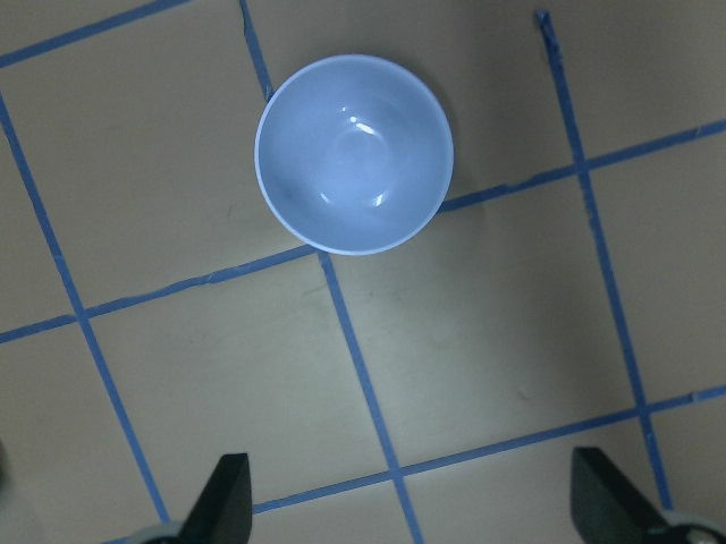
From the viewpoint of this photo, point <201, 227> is 0.463 m away.
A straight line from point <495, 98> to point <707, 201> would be 0.205 m long.
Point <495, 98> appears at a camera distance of 0.436 m.
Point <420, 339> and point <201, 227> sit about 0.221 m from each other.
